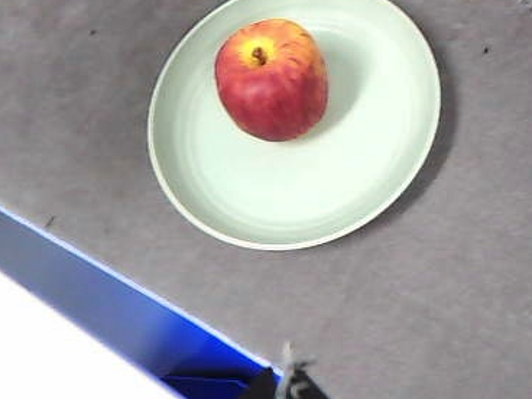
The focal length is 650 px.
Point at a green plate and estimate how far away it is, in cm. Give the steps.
Location: (259, 194)
Opposite edges: (155, 169), (432, 58)
Span in the image = sqrt((432 - 155)^2 + (169 - 58)^2) = 298 px
Real span: about 19.9 cm
Distance from the camera = focal length * real span / span in the image = 650 * 19.9 / 298 = 43.4 cm
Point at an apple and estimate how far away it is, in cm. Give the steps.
Location: (271, 75)
Opposite edges: (253, 23), (291, 138)
Span in the image = sqrt((291 - 253)^2 + (138 - 23)^2) = 121 px
Real span: about 7.5 cm
Distance from the camera = focal length * real span / span in the image = 650 * 7.5 / 121 = 40.3 cm
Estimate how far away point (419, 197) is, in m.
0.428
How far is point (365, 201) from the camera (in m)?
0.420
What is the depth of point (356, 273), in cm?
42.2
